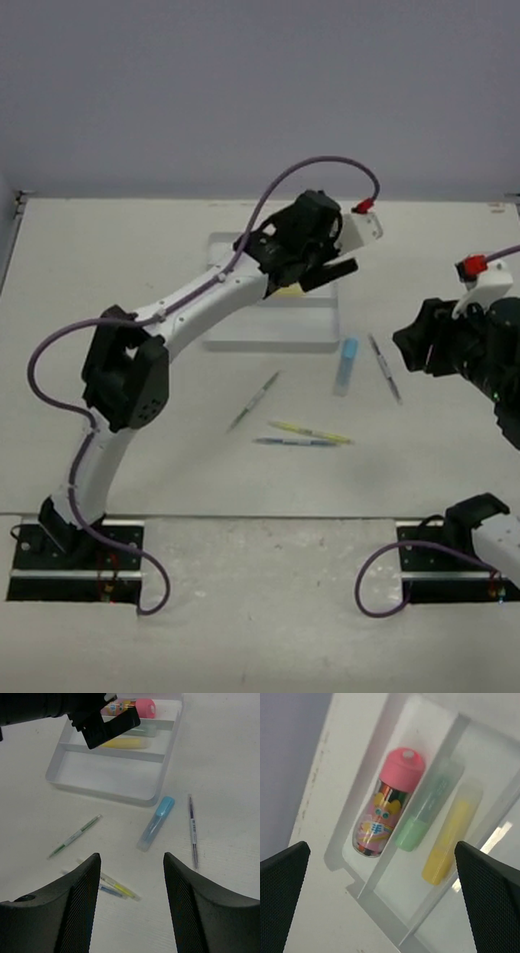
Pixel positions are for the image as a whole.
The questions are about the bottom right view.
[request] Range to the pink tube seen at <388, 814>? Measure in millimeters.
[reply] About 272 millimeters from the camera.
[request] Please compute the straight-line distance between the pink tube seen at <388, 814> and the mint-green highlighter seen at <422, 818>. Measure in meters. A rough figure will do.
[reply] My estimate is 0.04 meters.
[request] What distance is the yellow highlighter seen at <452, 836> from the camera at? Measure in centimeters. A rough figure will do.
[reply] Roughly 25 centimeters from the viewpoint.
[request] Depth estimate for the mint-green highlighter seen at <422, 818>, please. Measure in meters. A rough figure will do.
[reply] The camera is 0.27 meters from the mint-green highlighter seen at <422, 818>.
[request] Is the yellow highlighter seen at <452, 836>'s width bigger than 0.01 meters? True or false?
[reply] True
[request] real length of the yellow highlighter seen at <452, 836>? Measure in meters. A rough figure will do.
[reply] I'd guess 0.12 meters.
